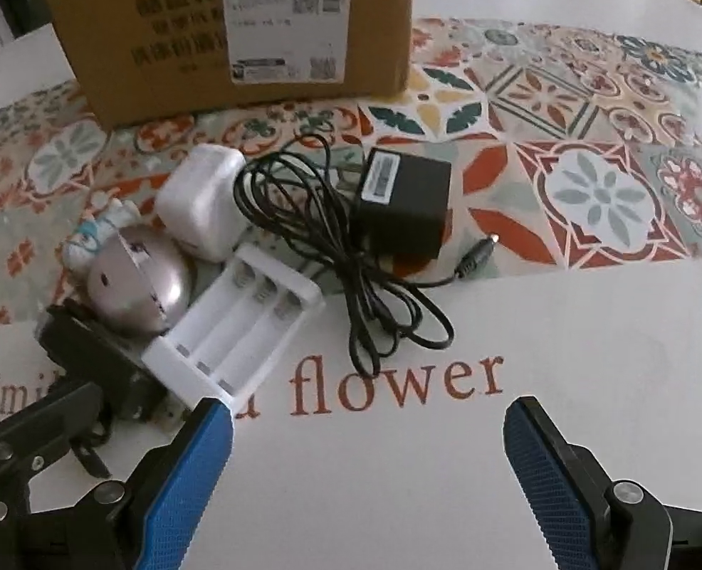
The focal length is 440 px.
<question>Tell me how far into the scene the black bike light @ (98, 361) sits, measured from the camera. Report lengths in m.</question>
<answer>The black bike light @ (98, 361) is at a depth of 0.160 meters.</answer>
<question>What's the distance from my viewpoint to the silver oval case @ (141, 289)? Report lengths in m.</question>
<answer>The estimated depth of the silver oval case @ (141, 289) from the camera is 0.176 meters.</answer>
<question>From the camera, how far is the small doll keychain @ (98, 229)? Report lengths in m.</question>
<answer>The photo places the small doll keychain @ (98, 229) at a depth of 0.206 meters.</answer>
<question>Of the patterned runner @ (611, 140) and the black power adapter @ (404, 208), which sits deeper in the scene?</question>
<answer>As for the patterned runner @ (611, 140) and the black power adapter @ (404, 208), the farther away is the patterned runner.</answer>
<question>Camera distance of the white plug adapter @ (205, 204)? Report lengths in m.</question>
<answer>Seen from the camera, the white plug adapter @ (205, 204) lies at a depth of 0.182 meters.</answer>
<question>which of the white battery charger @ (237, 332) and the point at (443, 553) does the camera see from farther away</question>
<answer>Of the white battery charger @ (237, 332) and the point at (443, 553), the one with the larger depth is the white battery charger @ (237, 332).</answer>
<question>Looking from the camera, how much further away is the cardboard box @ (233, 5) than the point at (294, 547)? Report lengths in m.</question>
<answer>Along the optical axis, the cardboard box @ (233, 5) is offset behind the point at (294, 547) by 0.069 meters.</answer>
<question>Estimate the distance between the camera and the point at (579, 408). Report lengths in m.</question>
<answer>Relative to the camera, the point at (579, 408) sits at a depth of 0.164 meters.</answer>
